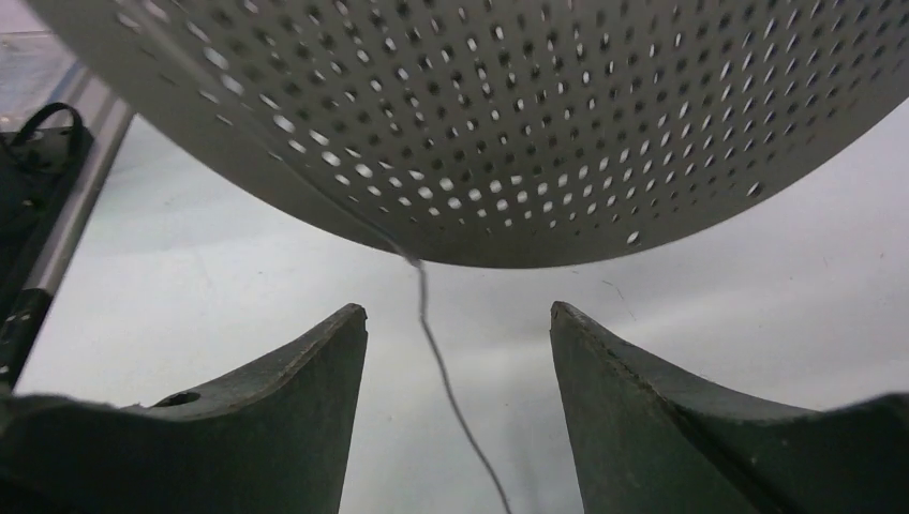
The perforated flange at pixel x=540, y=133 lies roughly 8cm from the fingertips.
